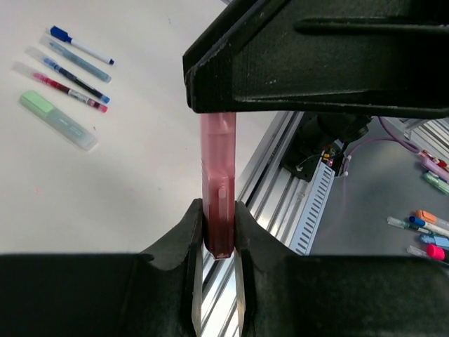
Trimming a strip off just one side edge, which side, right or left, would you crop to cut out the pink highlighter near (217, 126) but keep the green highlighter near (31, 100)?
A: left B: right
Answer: B: right
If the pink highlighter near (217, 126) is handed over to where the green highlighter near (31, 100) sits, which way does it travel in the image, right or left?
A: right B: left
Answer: B: left
